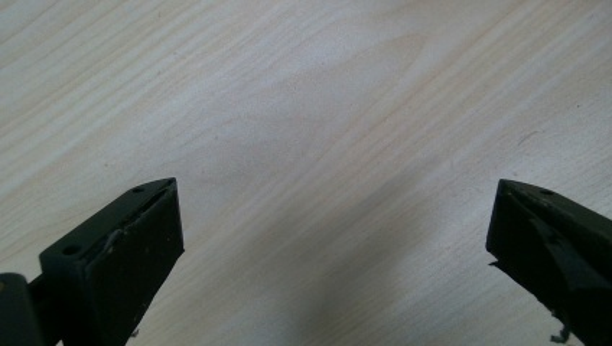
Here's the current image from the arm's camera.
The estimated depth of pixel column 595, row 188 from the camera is 4.9 inches.
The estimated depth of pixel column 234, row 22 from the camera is 5.4 inches.
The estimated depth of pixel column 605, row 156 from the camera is 4.9 inches.
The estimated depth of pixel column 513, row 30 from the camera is 5.1 inches.
